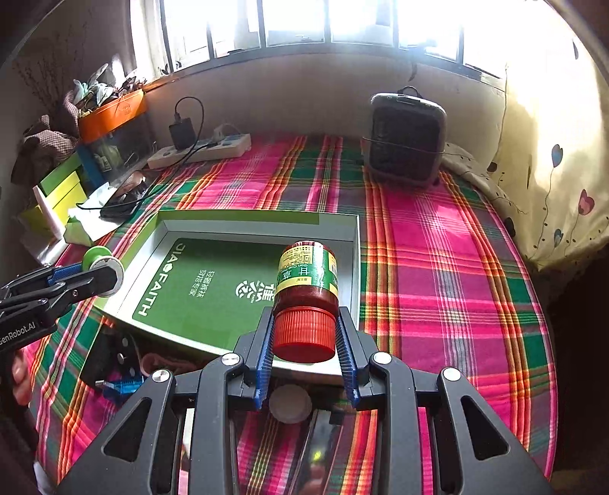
1. Where is the red-capped jar located with respect to the camera? Answer as x, y, z in centimetres, with axes x right, y down, z forward.
0.2, 1.6, 10.1
